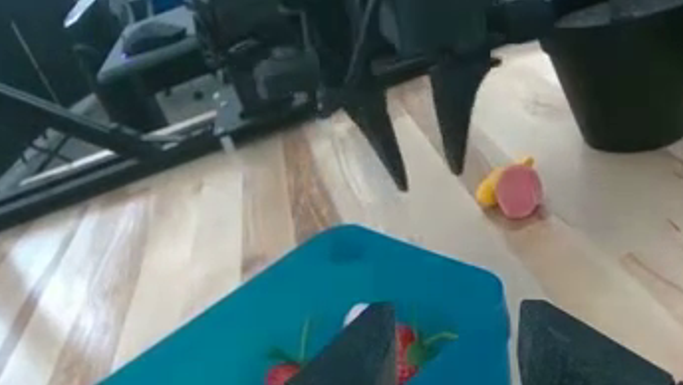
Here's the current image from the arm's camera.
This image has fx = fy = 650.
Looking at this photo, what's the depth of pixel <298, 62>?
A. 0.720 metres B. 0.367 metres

B. 0.367 metres

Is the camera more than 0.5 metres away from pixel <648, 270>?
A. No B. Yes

A. No

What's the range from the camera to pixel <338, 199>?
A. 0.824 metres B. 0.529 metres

B. 0.529 metres

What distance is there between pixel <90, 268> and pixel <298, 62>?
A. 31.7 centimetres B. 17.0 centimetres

A. 31.7 centimetres

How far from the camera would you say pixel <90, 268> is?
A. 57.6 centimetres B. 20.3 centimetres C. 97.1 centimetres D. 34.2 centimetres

A. 57.6 centimetres

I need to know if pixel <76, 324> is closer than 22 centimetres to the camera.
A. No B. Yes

A. No

